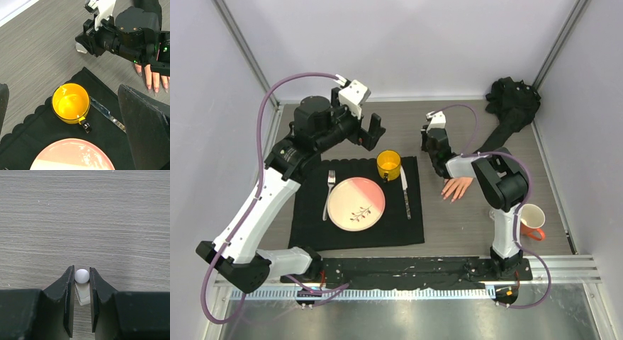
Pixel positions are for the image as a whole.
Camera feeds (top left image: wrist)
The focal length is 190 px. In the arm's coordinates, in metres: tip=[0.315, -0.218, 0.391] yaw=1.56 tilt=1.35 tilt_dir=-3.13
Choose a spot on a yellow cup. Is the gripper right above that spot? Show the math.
Yellow cup: pixel (70, 102)
Where the gripper would land: (78, 138)
Error right in the picture ≈ -0.016 m
Error up in the picture ≈ 0.091 m
Picture right, in the arm's axes = (cos(yaw), sin(yaw)) = (cos(1.56), sin(1.56)) = (0.011, 1.000)
Picture up, in the arm's axes = (-sin(yaw), cos(yaw)) = (-1.000, 0.011)
Move = error right × picture right + error up × picture up = -0.016 × (0.011, 1.000) + 0.091 × (-1.000, 0.011) = (-0.091, -0.015) m
New position = tip + move = (0.315, -0.218) + (-0.091, -0.015) = (0.224, -0.233) m
Distance to move = √((-0.091)² + (-0.015)²) = 0.092 m
Lined up (within 0.02 m)? 0.092 ≥ 0.02, so no
